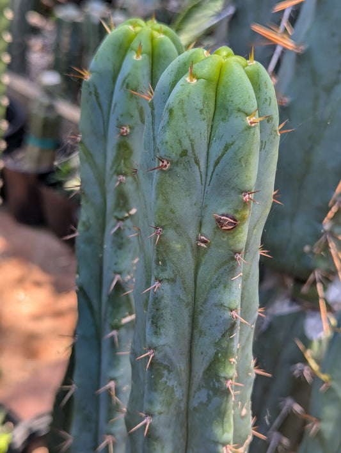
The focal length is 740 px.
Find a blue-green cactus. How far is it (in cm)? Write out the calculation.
Position in the image: (193, 252)
Edges: (177, 450), (222, 47)
Size in the image = √((222 - 177)² + (450 - 47)²) = 406 px
Real size ≈ 25.0 cm
Depth = focal length × real size / size in the image = 740 × 25.0 / 406 = 45.6 cm
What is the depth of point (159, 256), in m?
0.458
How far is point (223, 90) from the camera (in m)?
0.433
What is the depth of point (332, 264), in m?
0.636
